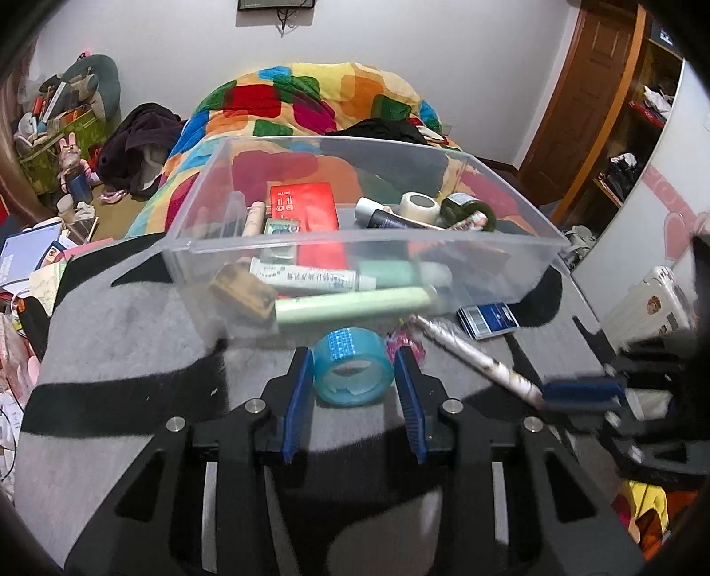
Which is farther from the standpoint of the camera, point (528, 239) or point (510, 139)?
point (510, 139)

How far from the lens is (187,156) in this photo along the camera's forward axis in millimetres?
488

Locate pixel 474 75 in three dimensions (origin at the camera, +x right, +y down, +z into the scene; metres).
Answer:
(0.825, -1.466, 1.332)

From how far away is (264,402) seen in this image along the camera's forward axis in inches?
3.05

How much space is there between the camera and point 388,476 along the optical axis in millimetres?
109

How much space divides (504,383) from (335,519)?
0.418 feet

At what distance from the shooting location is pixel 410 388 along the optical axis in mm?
89

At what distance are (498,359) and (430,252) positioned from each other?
9.8 centimetres

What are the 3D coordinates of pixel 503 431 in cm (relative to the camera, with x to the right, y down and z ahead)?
(4.5, 4.4, 6.5)

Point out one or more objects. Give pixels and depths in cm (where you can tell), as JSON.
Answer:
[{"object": "blue tape roll", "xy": [353, 370], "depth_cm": 12.5}, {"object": "clear plastic bin", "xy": [355, 242]}]

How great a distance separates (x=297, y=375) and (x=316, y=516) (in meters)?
0.073

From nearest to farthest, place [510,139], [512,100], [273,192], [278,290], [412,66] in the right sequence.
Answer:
1. [278,290]
2. [273,192]
3. [412,66]
4. [512,100]
5. [510,139]

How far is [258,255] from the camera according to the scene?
0.354 feet

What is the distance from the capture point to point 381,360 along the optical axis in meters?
0.118

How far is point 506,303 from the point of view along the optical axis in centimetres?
20.3

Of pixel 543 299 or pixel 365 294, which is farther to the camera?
pixel 543 299

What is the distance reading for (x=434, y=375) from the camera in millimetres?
154

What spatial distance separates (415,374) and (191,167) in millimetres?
543
